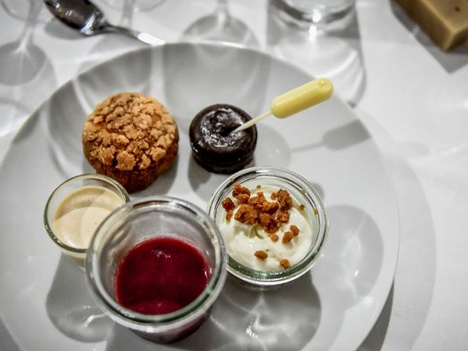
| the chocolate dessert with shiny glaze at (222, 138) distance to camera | 0.44m. |
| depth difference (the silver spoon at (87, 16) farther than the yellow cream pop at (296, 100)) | 0.07m. |
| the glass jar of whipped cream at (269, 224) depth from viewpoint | 0.41m. |
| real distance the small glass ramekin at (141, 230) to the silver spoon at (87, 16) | 0.16m. |
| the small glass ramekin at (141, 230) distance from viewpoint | 0.41m. |
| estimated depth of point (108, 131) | 0.44m. |
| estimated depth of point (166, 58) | 0.47m. |
